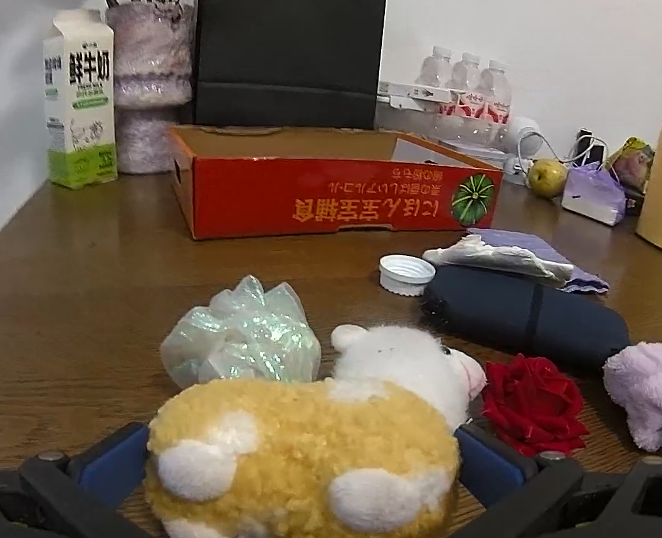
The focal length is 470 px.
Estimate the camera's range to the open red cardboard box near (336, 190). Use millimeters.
406 millimeters
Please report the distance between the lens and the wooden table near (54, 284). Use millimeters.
287 millimeters
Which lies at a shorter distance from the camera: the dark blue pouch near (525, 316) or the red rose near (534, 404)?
the red rose
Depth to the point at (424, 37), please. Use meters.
0.739 meters
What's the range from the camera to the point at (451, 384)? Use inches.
6.4 inches
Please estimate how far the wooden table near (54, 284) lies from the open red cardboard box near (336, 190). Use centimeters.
24.3 centimeters
